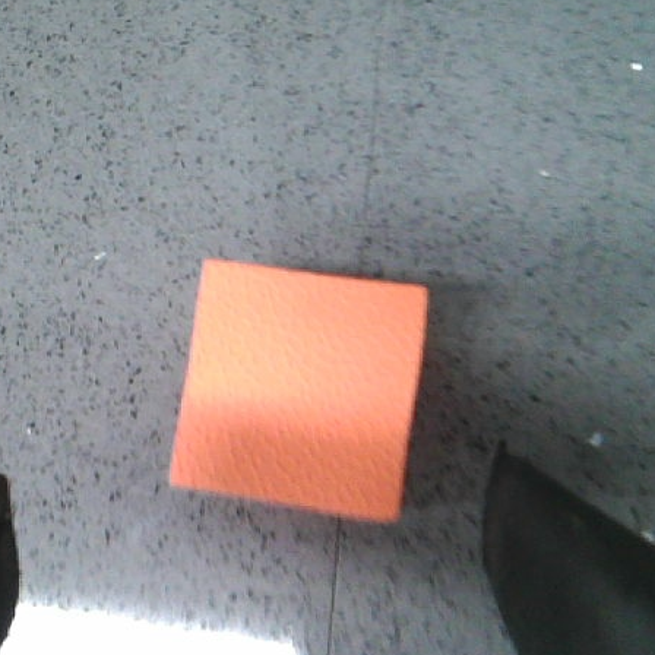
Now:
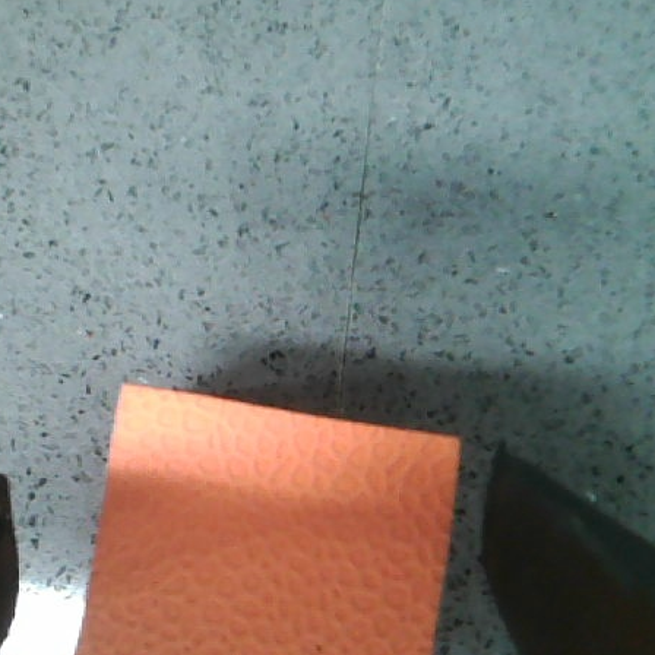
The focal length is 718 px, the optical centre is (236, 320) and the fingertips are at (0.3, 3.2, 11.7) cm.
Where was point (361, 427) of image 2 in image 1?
[363, 283]
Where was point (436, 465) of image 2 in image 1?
[412, 306]
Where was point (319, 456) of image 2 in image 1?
[335, 302]
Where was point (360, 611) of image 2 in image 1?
[362, 396]
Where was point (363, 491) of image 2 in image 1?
[363, 322]
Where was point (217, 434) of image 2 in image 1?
[267, 290]
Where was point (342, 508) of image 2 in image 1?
[350, 333]
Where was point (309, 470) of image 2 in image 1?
[328, 310]
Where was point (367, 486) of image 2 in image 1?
[366, 319]
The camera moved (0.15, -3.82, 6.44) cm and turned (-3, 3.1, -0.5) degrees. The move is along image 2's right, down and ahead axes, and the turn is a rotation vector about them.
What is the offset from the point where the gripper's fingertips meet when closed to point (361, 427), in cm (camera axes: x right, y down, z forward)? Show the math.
Match in image 1: (363, 283)
Lens distortion: small
With the camera's turn undone = (363, 283) rotated by (3, -3.1, 0.5) degrees = (324, 247)
Parallax in y = 247 - 427 = -180 px
Pixels from centre = 247 - 320 = -73 px
Depth = (focal length × move down - pixels from centre × move ahead) / parallax = (718 × (-3.82) - (-73) × 6.44) / (-180) = (-2742.76 - (-470.12)) / (-180) = -2272.64 / (-180) = 12.6 cm
Right of the camera = (x - centre x) × depth / focal length = (361 - 236) × 12.6 / 718 = 2.2 cm
Down from the camera = (y - centre y) × depth / focal length = (427 - 320) × 12.6 / 718 = 1.9 cm
From the fingertips = (right, down, depth) - fingertips = (2.2, 1.9, 12.6) - (0.3, 3.2, 11.7) = (1.9, -1.3, 0.9) cm
If I closed now, would that point be between the fingertips? maybe
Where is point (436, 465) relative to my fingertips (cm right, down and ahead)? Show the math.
Match in image 1: (412, 306)
Lens distortion: small
With the camera's turn undone = (412, 306) rotated by (3, -3.1, 0.5) degrees = (372, 270)
Parallax in y = 270 - 465 = -195 px
Pixels from centre = 270 - 320 = -50 px
Depth = (focal length × move down - pixels from centre × move ahead) / parallax = (718 × (-3.82) - (-50) × 6.44) / (-195) = (-2742.76 - (-322)) / (-195) = -2420.76 / (-195) = 12.4 cm
Right of the camera = (x - centre x) × depth / focal length = (436 - 236) × 12.4 / 718 = 3.5 cm
Down from the camera = (y - centre y) × depth / focal length = (465 - 320) × 12.4 / 718 = 2.5 cm
From the fingertips = (right, down, depth) - fingertips = (3.5, 2.5, 12.4) - (0.3, 3.2, 11.7) = (3.2, -0.7, 0.7) cm
If I closed now, would that point be between the fingertips? maybe
